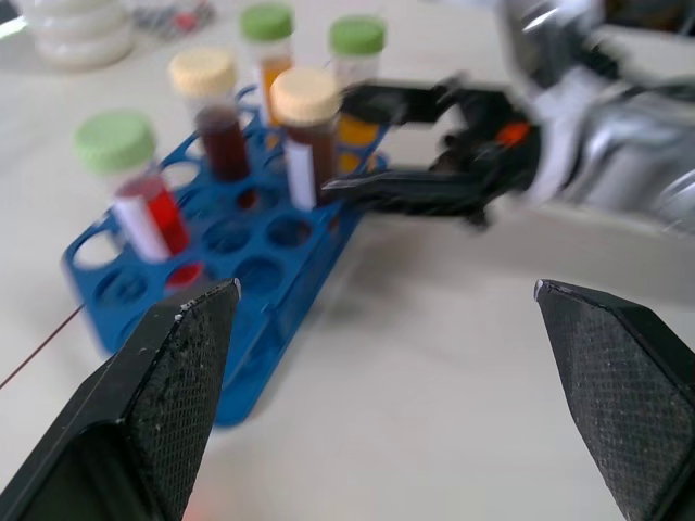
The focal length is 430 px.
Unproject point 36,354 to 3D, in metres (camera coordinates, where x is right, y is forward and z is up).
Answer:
(-0.181, 0.252, -0.054)

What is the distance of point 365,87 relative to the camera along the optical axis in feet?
0.882

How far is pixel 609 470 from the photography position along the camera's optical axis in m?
0.074

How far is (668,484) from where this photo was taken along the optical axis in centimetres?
6.1

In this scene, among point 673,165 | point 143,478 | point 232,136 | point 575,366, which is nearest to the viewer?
point 143,478

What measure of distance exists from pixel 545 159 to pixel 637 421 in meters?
0.178

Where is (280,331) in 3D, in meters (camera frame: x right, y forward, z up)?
(-0.035, 0.239, -0.038)

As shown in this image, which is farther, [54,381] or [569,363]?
[54,381]

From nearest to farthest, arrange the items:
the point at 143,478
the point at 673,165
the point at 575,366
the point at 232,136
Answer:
1. the point at 143,478
2. the point at 575,366
3. the point at 673,165
4. the point at 232,136

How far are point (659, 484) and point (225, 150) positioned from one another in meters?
0.254

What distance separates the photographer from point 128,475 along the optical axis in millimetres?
60

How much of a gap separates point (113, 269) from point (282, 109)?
12.8 centimetres

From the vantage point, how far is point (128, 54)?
497 millimetres

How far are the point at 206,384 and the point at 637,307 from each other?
0.255 ft

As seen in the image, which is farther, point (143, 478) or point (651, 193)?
point (651, 193)

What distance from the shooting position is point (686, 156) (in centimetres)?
19.8

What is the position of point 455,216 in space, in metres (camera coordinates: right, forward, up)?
(0.059, 0.232, 0.024)

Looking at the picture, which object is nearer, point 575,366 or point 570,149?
point 575,366

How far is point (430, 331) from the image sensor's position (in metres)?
0.258

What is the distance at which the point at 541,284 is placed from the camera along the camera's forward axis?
0.098 m

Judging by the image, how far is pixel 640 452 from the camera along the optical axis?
0.066m

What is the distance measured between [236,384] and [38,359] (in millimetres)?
121

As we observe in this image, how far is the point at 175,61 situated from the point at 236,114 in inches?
1.64
